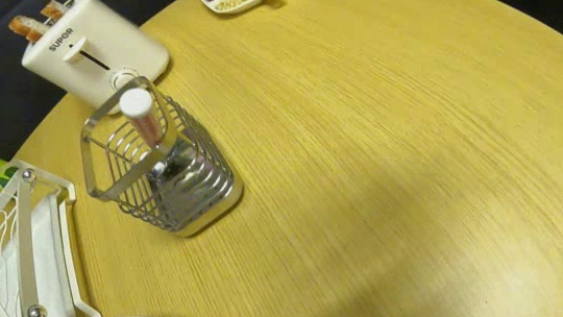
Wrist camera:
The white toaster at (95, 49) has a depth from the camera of 0.326 m.
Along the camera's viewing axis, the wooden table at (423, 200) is 0.194 m out.
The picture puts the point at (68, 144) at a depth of 0.441 m.
